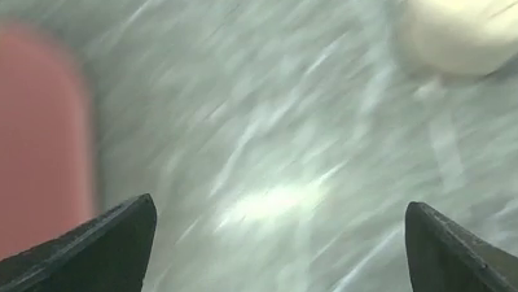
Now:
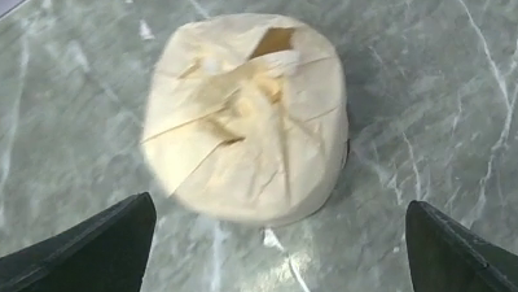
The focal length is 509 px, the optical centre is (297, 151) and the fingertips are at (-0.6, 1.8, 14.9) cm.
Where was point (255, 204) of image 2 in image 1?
[484, 24]
